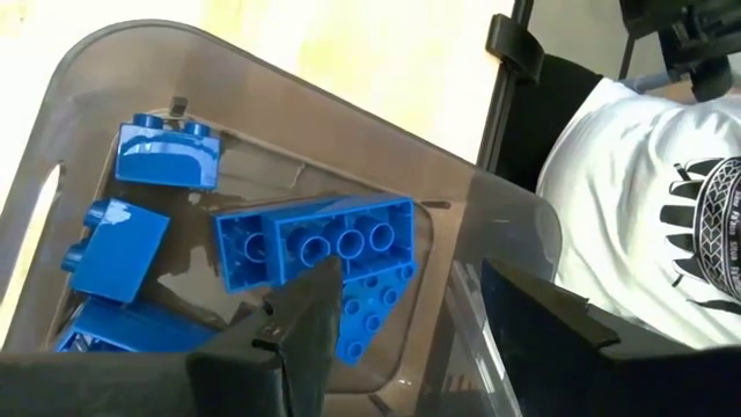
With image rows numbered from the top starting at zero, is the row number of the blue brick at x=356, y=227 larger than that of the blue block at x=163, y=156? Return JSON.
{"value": "yes"}
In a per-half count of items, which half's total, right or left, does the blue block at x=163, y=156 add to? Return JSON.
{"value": "left"}
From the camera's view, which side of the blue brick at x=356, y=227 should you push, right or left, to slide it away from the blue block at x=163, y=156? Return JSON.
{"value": "left"}
